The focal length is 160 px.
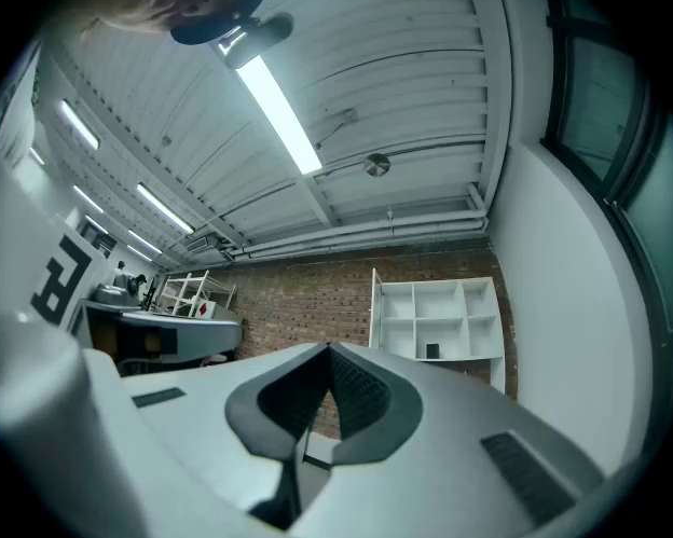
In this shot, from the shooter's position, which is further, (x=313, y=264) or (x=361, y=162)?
(x=313, y=264)

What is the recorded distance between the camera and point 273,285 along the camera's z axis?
2.437 meters

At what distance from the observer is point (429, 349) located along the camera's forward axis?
1128 mm

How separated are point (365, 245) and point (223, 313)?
85.67 inches

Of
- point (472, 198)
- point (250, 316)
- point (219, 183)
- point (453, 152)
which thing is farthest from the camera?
point (250, 316)

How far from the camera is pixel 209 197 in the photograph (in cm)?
201.9

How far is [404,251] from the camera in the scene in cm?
186.3

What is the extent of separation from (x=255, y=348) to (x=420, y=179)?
9.558ft

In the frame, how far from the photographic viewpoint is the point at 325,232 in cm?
188.7

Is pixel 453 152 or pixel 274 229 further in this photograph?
pixel 274 229

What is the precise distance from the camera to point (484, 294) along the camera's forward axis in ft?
3.677

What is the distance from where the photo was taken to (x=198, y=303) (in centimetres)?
202.0

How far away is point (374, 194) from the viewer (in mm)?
1753

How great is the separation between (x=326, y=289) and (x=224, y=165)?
2.013 m

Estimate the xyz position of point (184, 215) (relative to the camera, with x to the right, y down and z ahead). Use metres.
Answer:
(-2.900, -1.023, 2.343)

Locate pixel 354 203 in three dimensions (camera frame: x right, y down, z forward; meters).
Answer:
(0.220, -0.808, 1.908)

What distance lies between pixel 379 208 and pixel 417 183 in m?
0.552

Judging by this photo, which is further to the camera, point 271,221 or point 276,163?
point 271,221

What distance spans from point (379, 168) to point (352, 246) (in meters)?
1.075

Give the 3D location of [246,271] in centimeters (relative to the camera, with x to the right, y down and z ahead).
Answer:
(-174.7, 4.7, 291.9)

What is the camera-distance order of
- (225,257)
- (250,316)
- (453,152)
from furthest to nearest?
(225,257) → (250,316) → (453,152)

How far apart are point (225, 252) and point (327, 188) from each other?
7.745 ft

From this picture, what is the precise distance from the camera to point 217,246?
2878mm
